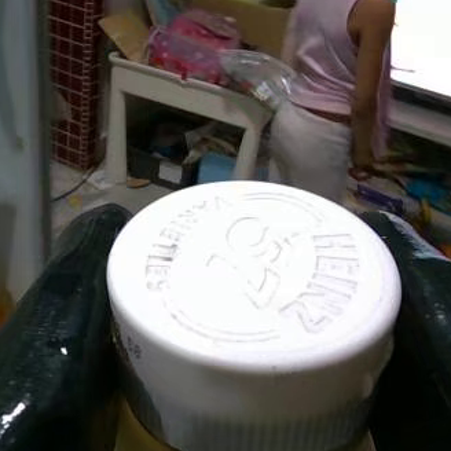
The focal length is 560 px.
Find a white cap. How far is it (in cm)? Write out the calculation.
Location: (255, 293)
Edge pixels: (117, 324), (392, 324)
Span in the image = 392 - 117 = 275 px
True span: about 3.2 cm
Distance = focal length * true span / span in the image = 560 * 3.2 / 275 = 6.5 cm
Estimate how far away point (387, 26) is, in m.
0.963
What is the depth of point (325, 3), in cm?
99.6
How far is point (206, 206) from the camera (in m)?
0.080
